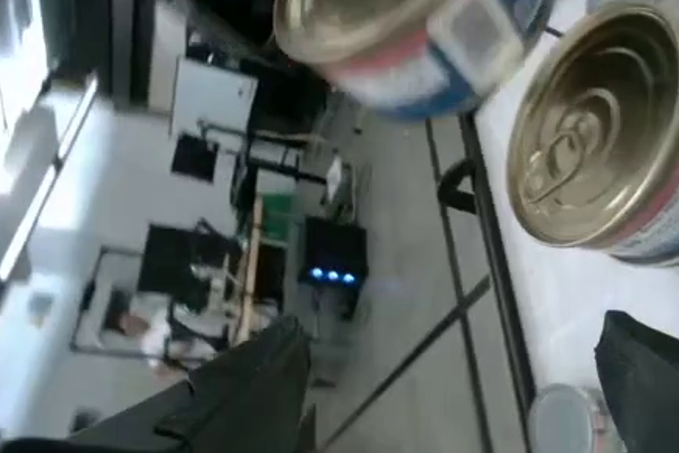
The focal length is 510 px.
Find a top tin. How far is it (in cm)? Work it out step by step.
Position in the image: (606, 112)
Edge pixels: (549, 244), (653, 7)
Size in pixels = sqrt((653 - 549)^2 + (244 - 7)^2) = 259 px
Actual size ≈ 8.3 cm
Distance = focal length * actual size / size in pixels = 510 * 8.3 / 259 = 16.3 cm
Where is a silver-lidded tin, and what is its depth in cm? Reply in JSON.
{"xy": [643, 128], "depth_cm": 15.5}
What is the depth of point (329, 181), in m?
5.43
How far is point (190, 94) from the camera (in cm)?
480.2
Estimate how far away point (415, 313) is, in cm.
312.3
